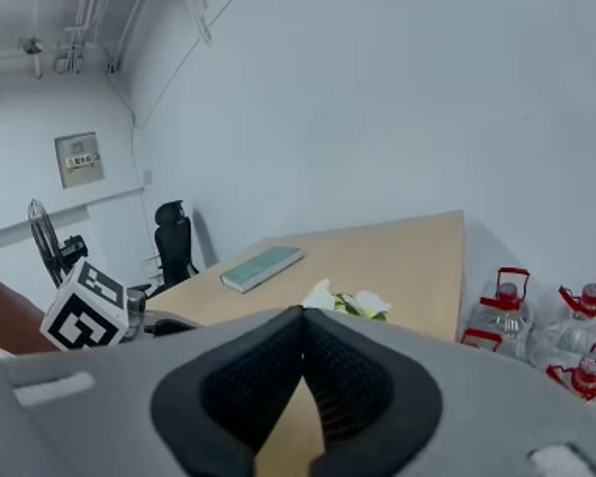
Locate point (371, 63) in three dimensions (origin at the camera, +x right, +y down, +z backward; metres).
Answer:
(0.261, -0.610, -0.671)

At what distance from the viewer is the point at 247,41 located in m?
0.925

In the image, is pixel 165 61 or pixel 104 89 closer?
pixel 165 61

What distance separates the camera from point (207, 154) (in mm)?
1452

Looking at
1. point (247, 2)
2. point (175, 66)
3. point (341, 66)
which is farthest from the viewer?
point (175, 66)

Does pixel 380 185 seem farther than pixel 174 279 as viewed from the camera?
No

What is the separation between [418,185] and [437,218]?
14.5 cm

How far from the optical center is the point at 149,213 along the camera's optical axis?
233.2 centimetres

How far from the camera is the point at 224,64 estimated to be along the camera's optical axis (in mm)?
1076

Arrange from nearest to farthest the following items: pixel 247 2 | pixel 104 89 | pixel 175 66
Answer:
pixel 247 2 < pixel 175 66 < pixel 104 89

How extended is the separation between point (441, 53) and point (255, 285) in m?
0.924

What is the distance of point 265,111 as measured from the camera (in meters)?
1.039

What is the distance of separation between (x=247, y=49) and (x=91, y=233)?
7.477ft

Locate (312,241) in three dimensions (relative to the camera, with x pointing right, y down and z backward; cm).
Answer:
(5.6, 1.3, -94.9)

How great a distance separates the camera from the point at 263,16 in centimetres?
81.7

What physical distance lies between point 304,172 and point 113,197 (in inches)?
86.56

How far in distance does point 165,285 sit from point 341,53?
1.818 meters

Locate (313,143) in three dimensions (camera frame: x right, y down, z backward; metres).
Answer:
(0.066, -0.405, -0.950)

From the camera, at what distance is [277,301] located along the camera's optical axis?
0.565m

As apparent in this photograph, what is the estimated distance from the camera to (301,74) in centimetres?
84.8

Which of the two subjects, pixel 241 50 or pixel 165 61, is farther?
pixel 165 61

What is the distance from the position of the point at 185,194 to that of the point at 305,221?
1217 millimetres

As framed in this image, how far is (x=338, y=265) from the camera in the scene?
2.134 ft
